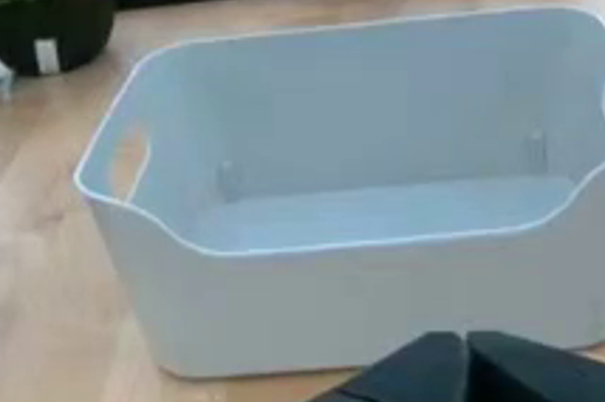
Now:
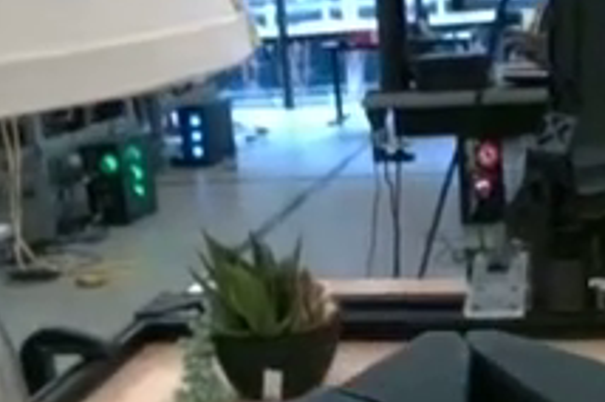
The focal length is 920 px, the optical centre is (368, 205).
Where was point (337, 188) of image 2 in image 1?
out of view
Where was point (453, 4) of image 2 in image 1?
out of view
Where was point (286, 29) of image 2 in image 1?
out of view
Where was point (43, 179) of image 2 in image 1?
out of view
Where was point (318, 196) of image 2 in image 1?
out of view
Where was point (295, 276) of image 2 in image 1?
out of view
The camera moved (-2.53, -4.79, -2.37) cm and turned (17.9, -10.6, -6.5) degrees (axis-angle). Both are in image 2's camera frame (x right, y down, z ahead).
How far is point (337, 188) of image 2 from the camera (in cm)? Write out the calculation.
Same point in image 1: out of view, so can't triangulate
Estimated depth ≈ 426.4 cm
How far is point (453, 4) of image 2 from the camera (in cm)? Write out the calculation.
Same point in image 1: out of view, so can't triangulate
Estimated depth ≈ 132.8 cm
